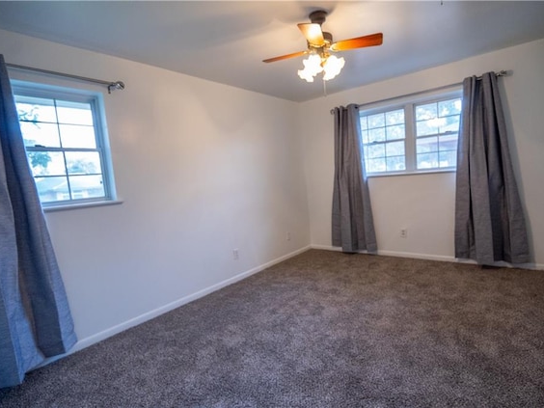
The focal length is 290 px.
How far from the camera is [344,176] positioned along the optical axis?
400 centimetres

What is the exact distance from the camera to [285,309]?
2609mm

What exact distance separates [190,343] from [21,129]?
6.30ft

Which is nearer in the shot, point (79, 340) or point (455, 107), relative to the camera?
point (79, 340)

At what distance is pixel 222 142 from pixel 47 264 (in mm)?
1968

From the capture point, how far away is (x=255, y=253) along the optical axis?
3.71 meters

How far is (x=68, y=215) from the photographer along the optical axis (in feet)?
7.36

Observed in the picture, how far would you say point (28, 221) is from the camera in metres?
1.98

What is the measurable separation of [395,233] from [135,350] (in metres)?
3.22

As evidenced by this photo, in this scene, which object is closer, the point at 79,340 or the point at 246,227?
the point at 79,340

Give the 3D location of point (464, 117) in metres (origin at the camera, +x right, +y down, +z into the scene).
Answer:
(2.07, -0.93, 3.04)

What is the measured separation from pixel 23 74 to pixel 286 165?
293 centimetres

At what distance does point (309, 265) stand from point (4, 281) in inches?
114

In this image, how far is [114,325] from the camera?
8.12 ft

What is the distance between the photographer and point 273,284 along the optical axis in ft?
10.6

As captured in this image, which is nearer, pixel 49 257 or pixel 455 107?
pixel 49 257

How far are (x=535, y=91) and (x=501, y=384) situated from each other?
2.82m

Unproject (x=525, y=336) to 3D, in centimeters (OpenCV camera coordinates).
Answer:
(168, 87, 185)

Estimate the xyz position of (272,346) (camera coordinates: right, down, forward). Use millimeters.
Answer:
(6, 1012, 2052)

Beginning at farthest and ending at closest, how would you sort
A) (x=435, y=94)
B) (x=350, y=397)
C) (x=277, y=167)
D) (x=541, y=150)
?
(x=277, y=167) > (x=435, y=94) > (x=541, y=150) > (x=350, y=397)

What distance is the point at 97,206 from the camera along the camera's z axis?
2393 millimetres

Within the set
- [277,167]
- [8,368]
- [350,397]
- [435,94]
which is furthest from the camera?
[277,167]

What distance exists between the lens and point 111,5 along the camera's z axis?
70.8 inches
